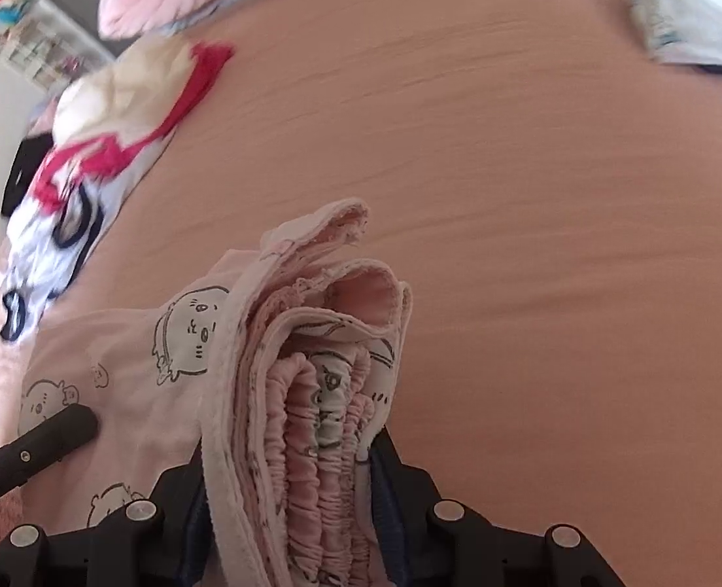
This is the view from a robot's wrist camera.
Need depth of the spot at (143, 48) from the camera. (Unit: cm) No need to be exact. 47 centimeters
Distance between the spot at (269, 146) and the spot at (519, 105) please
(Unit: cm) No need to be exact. 21 centimeters
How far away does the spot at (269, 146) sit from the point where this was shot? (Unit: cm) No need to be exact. 33 centimeters
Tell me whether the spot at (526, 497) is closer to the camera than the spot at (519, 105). yes
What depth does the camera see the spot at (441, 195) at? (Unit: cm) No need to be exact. 23 centimeters
